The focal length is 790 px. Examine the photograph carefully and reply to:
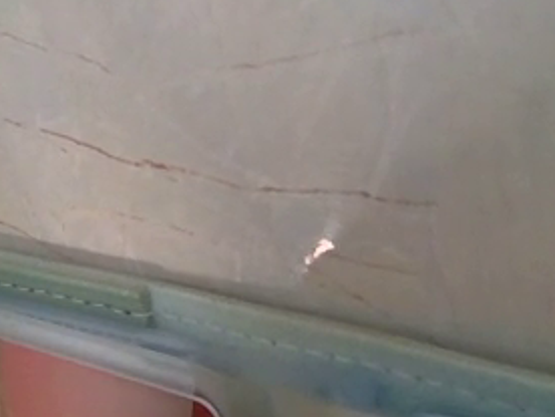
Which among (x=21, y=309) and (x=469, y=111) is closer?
(x=469, y=111)

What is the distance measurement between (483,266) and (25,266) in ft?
0.187

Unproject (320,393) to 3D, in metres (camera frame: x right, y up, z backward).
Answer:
(0.004, -0.019, -0.082)

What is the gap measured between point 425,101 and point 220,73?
19 mm

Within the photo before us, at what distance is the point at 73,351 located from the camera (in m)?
0.097

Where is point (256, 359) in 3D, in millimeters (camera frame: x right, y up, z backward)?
(-2, -16, -84)

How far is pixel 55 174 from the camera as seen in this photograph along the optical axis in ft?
0.293

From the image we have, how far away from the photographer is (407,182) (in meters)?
0.070

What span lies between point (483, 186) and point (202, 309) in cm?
3.3

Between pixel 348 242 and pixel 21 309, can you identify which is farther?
pixel 21 309

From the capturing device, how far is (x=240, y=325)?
8.3 cm

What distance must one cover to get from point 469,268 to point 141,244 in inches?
1.41

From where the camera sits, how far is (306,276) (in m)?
0.078

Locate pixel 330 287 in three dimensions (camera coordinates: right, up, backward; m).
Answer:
(0.005, -0.008, -0.077)

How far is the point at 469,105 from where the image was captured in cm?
6.5

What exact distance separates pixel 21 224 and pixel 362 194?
45 millimetres

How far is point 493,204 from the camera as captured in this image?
0.067 m

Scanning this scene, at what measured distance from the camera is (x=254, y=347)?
83 mm

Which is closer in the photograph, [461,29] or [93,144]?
[461,29]

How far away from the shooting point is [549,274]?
0.218 feet
